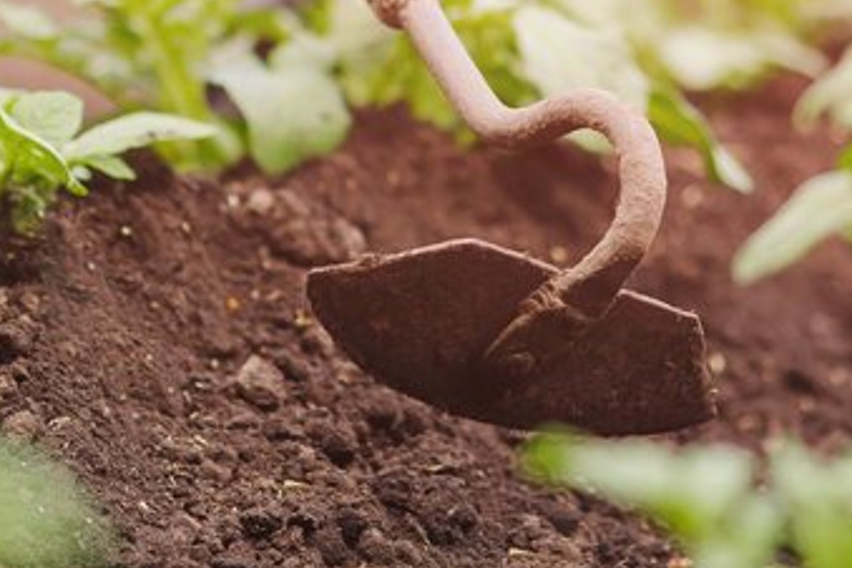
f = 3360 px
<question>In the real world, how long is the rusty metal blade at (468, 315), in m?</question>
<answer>0.16 m</answer>
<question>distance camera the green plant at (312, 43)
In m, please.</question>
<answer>1.42 m</answer>
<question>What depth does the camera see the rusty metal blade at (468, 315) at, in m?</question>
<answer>1.28 m</answer>
